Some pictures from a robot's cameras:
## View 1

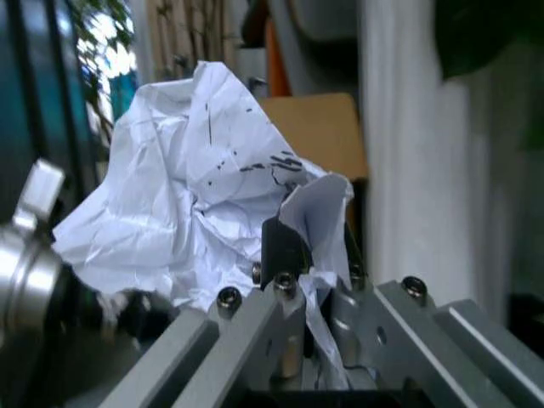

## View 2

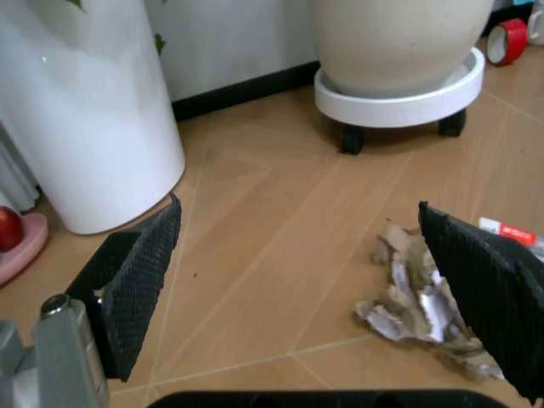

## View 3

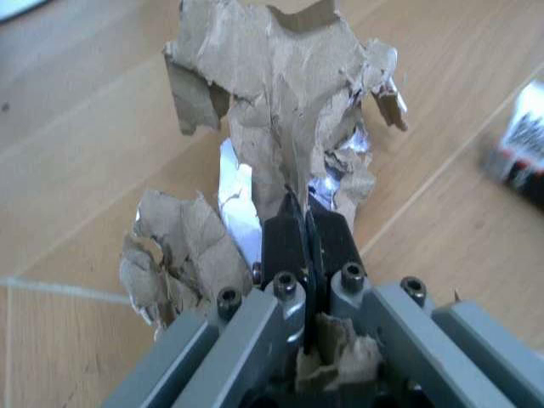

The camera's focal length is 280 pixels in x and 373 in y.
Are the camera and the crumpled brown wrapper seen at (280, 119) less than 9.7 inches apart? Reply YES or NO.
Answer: YES
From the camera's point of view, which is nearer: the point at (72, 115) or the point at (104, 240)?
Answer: point at (104, 240)
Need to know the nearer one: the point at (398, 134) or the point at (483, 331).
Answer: point at (483, 331)
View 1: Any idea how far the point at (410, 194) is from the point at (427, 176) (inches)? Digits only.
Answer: 1.7
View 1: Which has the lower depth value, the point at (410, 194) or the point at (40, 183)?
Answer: point at (40, 183)
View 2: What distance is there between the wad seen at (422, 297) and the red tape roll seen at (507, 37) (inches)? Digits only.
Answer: 31.8
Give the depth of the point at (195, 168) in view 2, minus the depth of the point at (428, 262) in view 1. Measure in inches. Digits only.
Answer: 7.7
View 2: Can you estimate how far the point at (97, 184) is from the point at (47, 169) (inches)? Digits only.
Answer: 4.2
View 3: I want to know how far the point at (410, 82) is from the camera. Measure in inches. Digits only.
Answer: 8.1
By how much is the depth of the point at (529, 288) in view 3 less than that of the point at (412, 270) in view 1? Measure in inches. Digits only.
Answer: 19.0
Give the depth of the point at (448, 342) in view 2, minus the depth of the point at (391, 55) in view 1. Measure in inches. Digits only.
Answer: -9.9
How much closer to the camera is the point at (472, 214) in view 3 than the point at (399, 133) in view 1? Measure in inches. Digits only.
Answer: 17.4
